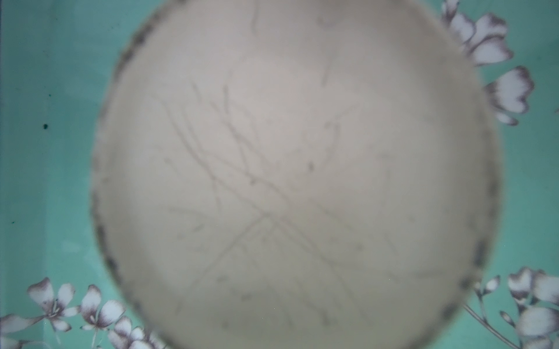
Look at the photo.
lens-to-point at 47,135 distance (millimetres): 136
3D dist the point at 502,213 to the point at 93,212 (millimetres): 263
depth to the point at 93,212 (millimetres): 132
